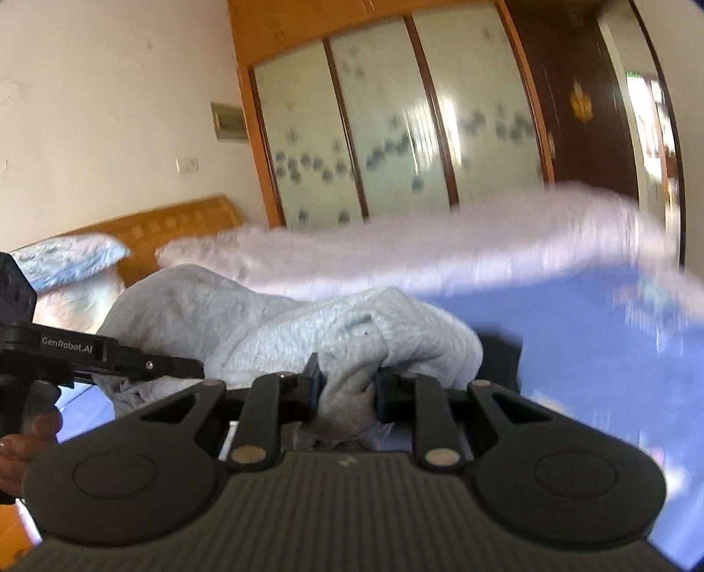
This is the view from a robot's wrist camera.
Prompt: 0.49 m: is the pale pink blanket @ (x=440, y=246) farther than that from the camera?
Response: yes

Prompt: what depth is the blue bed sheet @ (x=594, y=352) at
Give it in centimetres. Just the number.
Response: 45.0

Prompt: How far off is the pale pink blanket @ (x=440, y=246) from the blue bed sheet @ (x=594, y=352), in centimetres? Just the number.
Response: 62.1

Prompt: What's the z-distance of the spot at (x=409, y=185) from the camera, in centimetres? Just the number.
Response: 205.7

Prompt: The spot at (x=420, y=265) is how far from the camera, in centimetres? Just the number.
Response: 90.6

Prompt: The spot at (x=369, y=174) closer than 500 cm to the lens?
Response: yes

